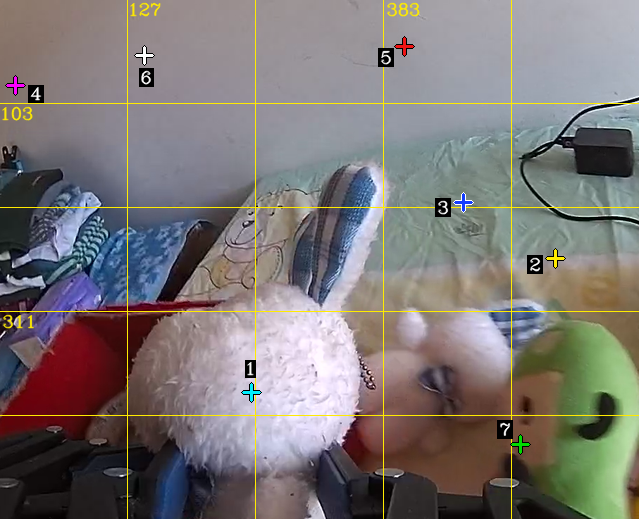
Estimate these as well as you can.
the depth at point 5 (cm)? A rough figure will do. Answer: approx. 63 centimeters
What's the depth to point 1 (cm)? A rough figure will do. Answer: approx. 12 centimeters
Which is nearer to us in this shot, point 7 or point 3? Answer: point 7
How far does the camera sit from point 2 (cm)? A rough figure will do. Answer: approx. 45 centimeters
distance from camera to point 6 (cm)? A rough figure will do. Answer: approx. 77 centimeters
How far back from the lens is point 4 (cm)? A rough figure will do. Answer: approx. 91 centimeters
